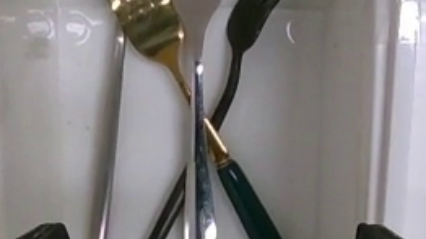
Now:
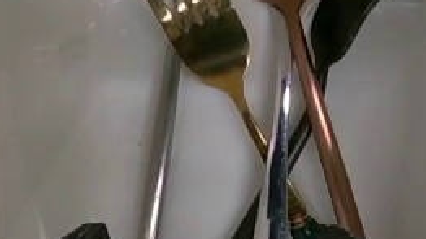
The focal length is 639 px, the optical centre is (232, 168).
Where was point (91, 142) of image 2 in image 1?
[51, 125]
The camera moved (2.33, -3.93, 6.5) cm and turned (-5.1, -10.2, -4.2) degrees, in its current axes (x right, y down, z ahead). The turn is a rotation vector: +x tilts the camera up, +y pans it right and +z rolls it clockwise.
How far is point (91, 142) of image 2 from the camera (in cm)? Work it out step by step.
Match in image 1: (51, 125)
Lens distortion: small
Without the rotation = (51, 125) rotated by (5.1, 10.2, 4.2) degrees = (173, 61)
Parallax in x = 173 − 91 = 82 px
Pixels from centre = 173 − 232 = -59 px
Depth = (focal length × move right − pixels from centre × move ahead) / parallax = (639 × 2.33 − (-59) × 6.5) / 82 = (1488.87 − (-383.5)) / 82 = 1872.37 / 82 = 22.8 cm
